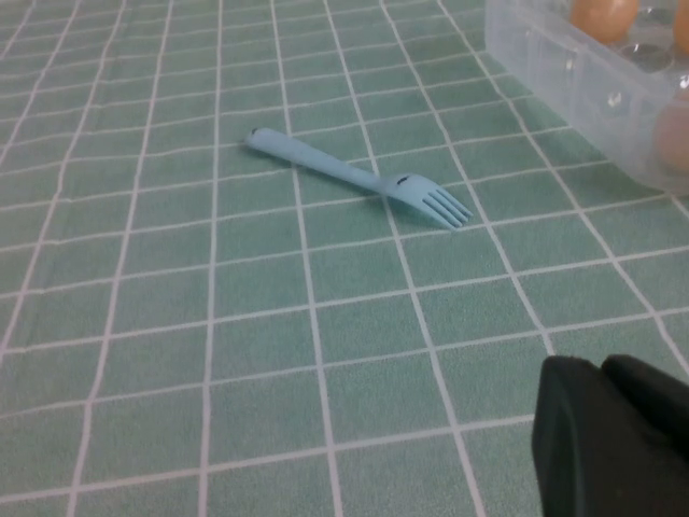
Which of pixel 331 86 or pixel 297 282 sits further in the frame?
pixel 331 86

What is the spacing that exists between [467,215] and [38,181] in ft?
0.83

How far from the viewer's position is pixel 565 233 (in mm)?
326

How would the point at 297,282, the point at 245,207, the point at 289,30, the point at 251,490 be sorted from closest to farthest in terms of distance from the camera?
1. the point at 251,490
2. the point at 297,282
3. the point at 245,207
4. the point at 289,30

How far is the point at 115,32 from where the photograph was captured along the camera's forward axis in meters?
0.58

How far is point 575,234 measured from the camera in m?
0.32

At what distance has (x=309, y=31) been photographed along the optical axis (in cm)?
55.0

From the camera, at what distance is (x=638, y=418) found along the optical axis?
0.293 feet

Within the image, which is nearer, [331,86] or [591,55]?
[591,55]

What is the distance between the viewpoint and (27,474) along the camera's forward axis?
0.24 metres

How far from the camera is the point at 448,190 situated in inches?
14.19

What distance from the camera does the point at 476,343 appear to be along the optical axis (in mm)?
274

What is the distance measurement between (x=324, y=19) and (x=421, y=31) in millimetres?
90

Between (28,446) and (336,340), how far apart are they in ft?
0.41

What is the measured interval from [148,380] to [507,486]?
0.15 meters

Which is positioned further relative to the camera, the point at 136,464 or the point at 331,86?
the point at 331,86

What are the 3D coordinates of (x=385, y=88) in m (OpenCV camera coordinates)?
(0.034, -0.126, 0.461)

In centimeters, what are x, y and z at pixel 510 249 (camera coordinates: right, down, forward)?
(8.4, -0.9, 31.9)

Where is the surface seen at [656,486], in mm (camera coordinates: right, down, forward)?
(34, 23, 70)

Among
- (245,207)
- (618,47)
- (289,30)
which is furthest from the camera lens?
(289,30)

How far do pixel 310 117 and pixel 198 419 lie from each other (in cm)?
24.4

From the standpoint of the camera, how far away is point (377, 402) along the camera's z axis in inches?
10.00

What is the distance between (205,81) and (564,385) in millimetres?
441
